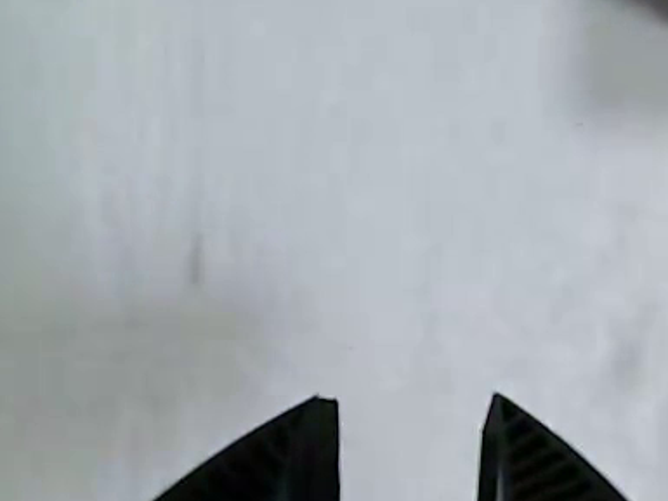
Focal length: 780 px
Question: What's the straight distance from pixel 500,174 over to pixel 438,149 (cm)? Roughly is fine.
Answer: 2 cm

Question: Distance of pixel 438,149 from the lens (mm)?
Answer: 212 mm

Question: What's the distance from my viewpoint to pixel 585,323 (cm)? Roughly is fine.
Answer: 20 cm

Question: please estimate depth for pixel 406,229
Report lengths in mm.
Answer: 208 mm

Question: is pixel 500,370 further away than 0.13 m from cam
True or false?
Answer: True

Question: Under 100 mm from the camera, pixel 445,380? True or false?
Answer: False

